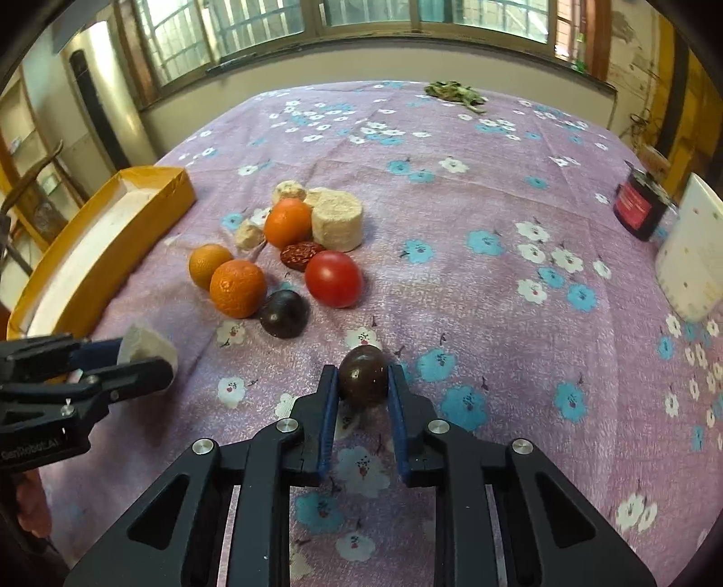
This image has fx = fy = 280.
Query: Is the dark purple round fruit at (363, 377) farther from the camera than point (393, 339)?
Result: no
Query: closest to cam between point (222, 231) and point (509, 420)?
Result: point (509, 420)
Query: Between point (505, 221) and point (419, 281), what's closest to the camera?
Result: point (419, 281)
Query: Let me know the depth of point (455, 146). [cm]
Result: 25.8 cm
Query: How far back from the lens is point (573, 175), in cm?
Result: 22.3 cm
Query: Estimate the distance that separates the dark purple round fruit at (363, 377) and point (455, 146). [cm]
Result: 27.0 cm
